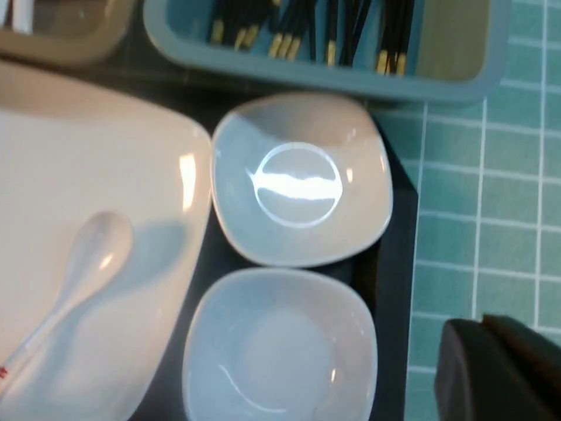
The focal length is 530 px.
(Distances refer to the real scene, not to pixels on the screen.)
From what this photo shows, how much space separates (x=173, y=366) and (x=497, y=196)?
27.7 centimetres

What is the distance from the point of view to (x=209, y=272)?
1.266 ft

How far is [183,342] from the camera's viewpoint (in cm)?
37.5

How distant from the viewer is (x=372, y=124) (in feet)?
1.252

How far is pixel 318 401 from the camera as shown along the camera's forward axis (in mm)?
373

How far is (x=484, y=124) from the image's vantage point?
1.401 feet

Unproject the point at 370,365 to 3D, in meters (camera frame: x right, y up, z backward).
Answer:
(0.062, -0.106, -0.360)

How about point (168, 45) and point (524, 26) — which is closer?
point (168, 45)

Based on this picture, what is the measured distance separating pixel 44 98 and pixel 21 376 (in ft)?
0.648

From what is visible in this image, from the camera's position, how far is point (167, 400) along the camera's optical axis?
369 millimetres

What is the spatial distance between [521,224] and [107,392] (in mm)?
330

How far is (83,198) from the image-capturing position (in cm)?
38.8

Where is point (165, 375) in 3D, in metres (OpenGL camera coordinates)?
(-0.081, -0.116, -0.372)

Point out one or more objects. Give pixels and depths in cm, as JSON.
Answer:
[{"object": "plate", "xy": [19, 175], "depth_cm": 38.8}]

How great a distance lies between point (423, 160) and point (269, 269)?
15.1cm

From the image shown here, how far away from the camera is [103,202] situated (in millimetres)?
388
